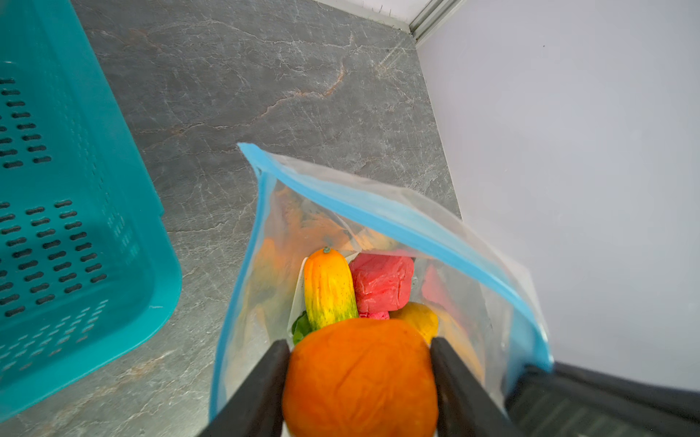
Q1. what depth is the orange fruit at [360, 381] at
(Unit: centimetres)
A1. 8cm.

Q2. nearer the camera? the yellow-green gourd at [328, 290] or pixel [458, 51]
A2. The yellow-green gourd at [328, 290].

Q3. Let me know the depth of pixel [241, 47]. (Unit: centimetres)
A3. 31cm.

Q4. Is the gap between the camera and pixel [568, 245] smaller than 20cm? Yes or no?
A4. No.

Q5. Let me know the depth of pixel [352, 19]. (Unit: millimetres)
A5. 439mm.

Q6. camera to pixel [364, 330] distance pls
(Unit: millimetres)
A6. 87mm.

